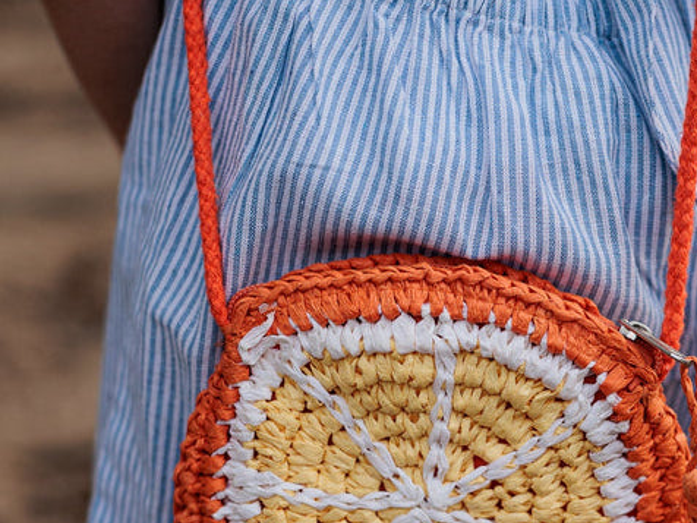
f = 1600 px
true distance the metal clasp located at (652, 340) to the crocheted orange rim located at (431, 494) - 8 centimetres
true distance the spot at (475, 153) to the spot at (311, 410) - 9 centimetres
viewer distance to the metal clasp located at (652, 340) - 48 centimetres
depth at the spot at (494, 189) - 48 centimetres
the crocheted orange rim located at (431, 494) camera range - 49 centimetres
